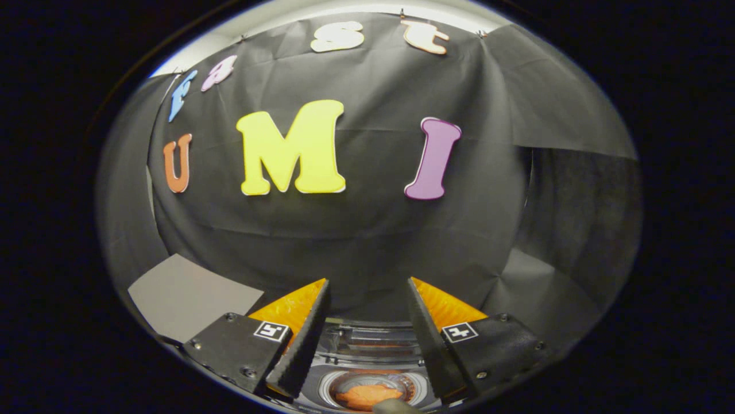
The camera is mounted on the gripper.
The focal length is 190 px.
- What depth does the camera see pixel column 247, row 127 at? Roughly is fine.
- 42 cm
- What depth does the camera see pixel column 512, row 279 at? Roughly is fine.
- 47 cm
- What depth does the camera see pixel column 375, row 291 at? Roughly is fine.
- 72 cm
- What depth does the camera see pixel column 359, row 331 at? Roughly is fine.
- 23 cm
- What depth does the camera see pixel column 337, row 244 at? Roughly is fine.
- 61 cm
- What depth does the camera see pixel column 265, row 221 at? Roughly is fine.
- 55 cm
